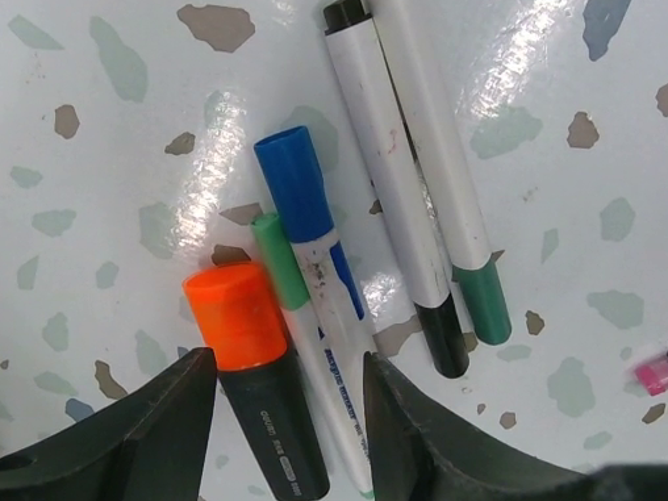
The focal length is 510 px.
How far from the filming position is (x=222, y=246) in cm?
16.9

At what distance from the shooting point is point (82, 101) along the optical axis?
151mm

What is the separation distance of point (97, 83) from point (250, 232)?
63 mm

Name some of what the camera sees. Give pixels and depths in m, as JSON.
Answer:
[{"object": "blue-capped marker", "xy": [308, 230], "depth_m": 0.152}, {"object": "orange marker", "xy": [249, 350], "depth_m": 0.166}, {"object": "pale-green highlighter", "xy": [282, 264], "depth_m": 0.161}, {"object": "black marker", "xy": [393, 179], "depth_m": 0.154}]

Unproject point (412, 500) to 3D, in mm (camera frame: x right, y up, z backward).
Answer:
(12, -37, -74)

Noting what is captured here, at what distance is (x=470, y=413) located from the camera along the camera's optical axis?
195 mm

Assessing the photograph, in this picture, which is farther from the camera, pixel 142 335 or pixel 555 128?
pixel 142 335

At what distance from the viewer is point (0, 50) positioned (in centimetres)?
14.6

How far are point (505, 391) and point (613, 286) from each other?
0.175ft

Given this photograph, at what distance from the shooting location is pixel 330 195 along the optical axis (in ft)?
0.530

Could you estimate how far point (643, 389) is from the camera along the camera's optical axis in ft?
0.620

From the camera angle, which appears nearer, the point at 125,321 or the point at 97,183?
the point at 97,183

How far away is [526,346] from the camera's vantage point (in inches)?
7.19

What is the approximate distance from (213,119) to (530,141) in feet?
0.308

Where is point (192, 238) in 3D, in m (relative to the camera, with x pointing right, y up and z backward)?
(-0.047, 0.004, -0.168)

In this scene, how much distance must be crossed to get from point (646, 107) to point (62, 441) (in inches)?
6.53

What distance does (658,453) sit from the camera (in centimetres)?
20.1

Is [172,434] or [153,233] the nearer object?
[172,434]
